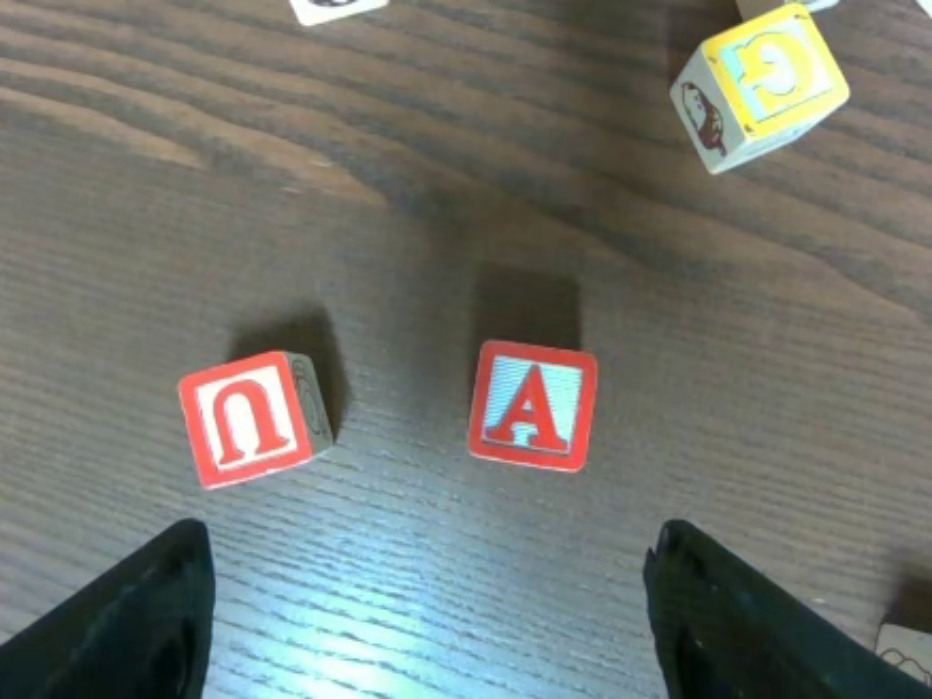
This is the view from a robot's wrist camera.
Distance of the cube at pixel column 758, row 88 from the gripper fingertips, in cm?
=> roughly 15.3 centimetres
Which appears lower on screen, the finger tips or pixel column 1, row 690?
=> pixel column 1, row 690
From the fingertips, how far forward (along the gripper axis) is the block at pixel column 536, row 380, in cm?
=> roughly 8.1 centimetres
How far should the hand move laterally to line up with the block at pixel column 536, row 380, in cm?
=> right by 2.9 centimetres
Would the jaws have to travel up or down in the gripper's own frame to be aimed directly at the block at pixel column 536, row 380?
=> down
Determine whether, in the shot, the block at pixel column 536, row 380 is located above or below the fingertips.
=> above
